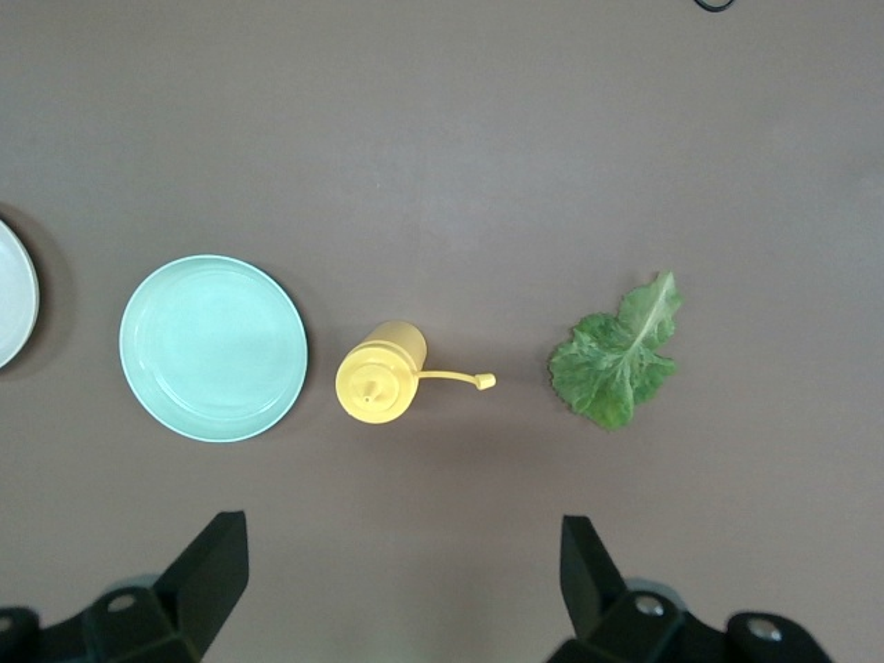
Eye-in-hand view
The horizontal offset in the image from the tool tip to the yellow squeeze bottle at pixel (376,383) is 3.9 cm to the left.
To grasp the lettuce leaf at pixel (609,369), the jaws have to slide right.
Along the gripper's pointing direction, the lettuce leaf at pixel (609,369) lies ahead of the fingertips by 39.1 cm.
